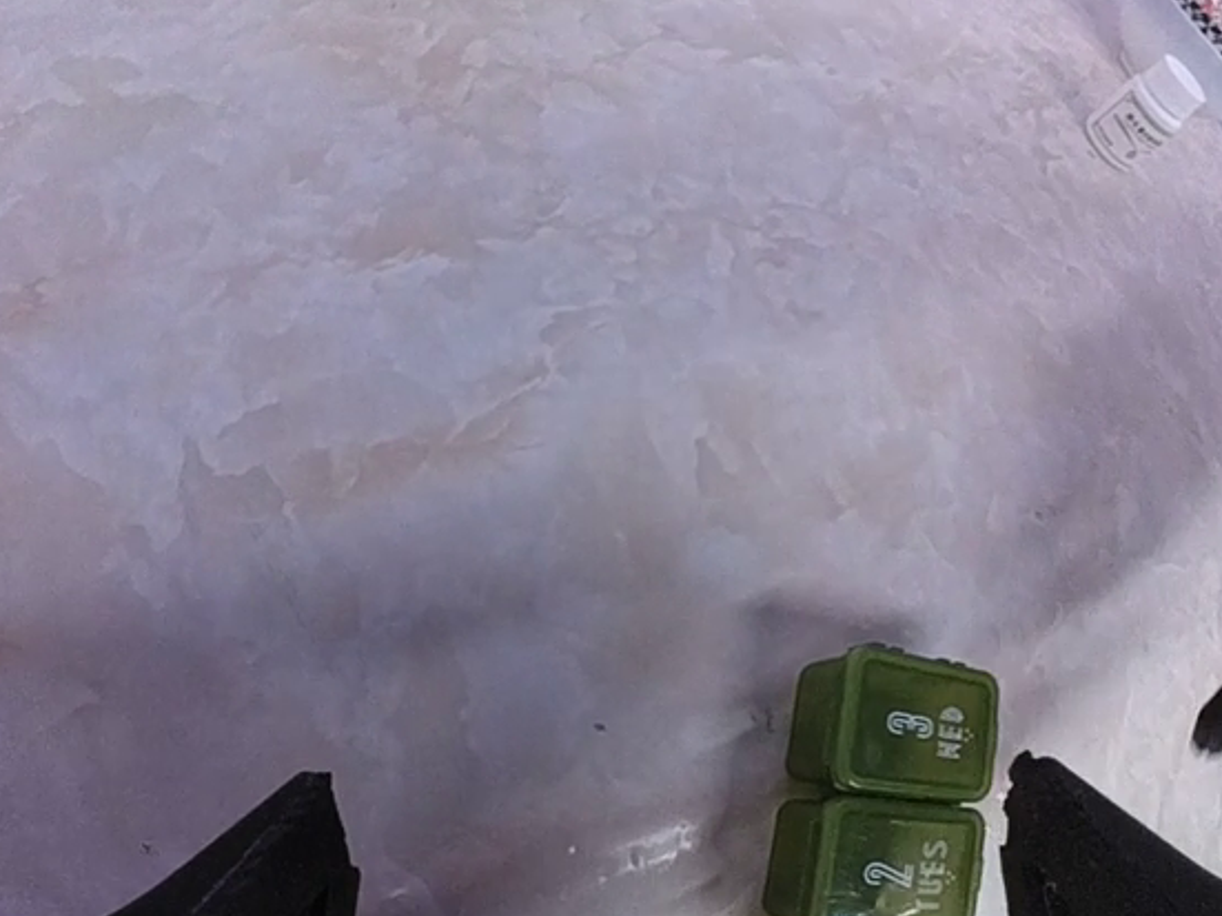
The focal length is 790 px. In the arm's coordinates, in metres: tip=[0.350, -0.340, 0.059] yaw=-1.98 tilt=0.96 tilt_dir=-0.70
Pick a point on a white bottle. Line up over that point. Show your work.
White bottle: at (1158, 98)
Going straight down, the gripper lands at: (574, 807)
Gap right in the picture ≈ 0.247 m
Gap up in the picture ≈ 0.264 m
Picture right, in the arm's axes = (cos(yaw), sin(yaw)) = (cos(-1.98), sin(-1.98)) = (-0.398, -0.917)
Picture up, in the arm's axes = (-sin(yaw), cos(yaw)) = (0.917, -0.398)
Move = gap right × picture right + gap up × picture up = 0.247 × (-0.398, -0.917) + 0.264 × (0.917, -0.398) = (0.144, -0.332) m
Target = tip + move = (0.350, -0.340) + (0.144, -0.332) = (0.494, -0.672) m
Length of the move = √(0.144² + (-0.332)²) = 0.362 m
Already lined up (within 0.02 m)? 0.362 ≥ 0.02, so no
